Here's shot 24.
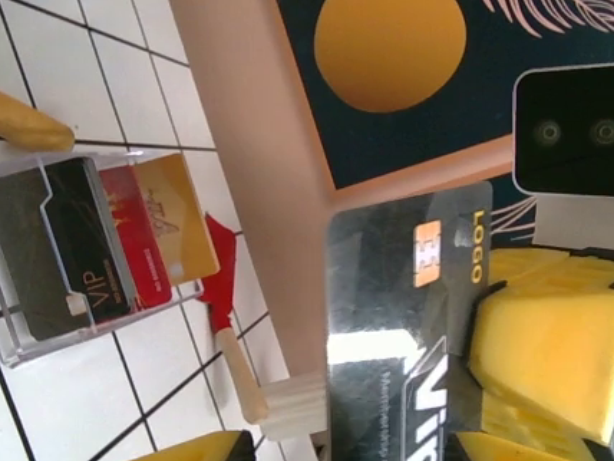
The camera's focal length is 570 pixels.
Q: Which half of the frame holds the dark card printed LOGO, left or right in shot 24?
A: right
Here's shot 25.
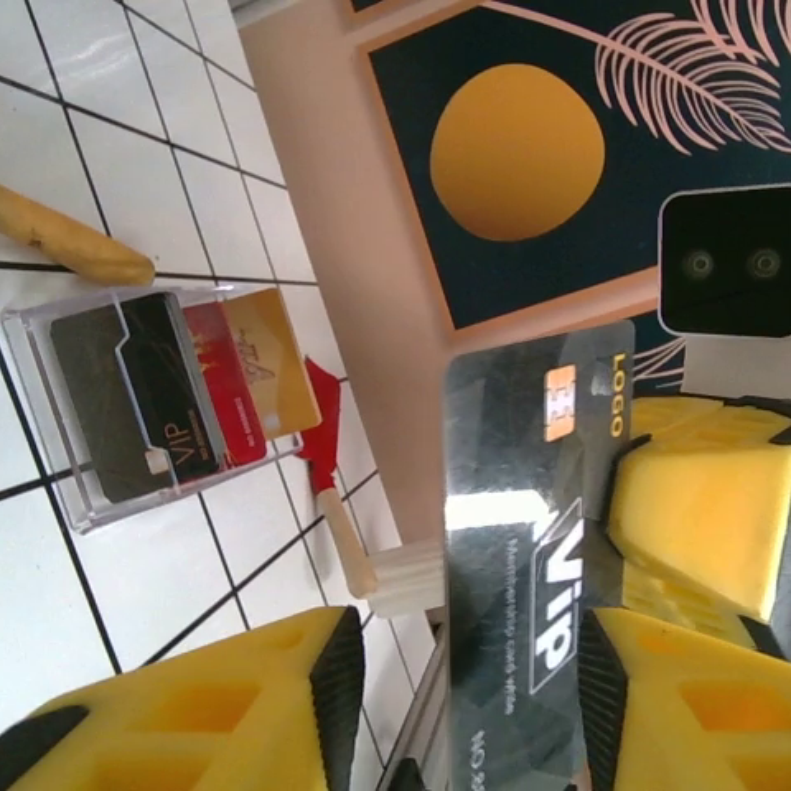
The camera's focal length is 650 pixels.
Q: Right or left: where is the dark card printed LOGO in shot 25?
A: right
